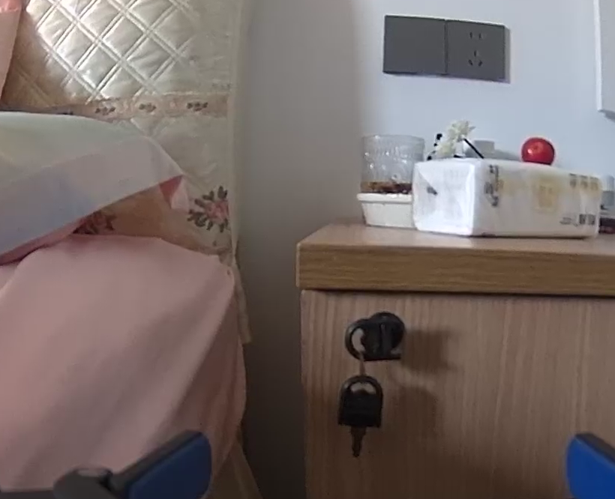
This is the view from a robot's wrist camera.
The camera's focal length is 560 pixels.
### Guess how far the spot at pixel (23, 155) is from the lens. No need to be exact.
36 cm

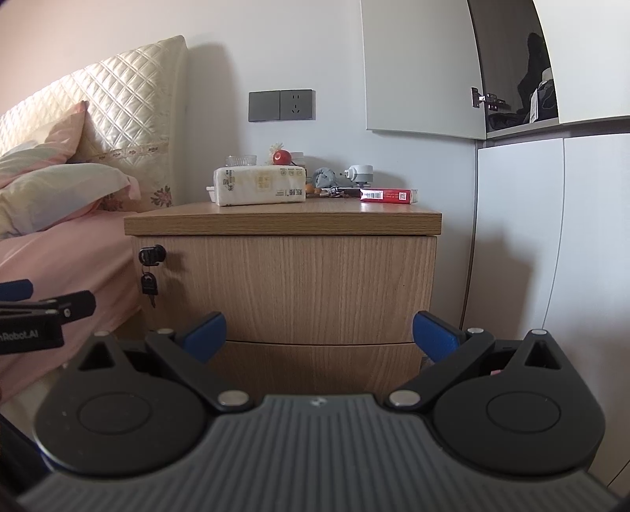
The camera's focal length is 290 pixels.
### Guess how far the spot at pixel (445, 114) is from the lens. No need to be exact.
68 cm

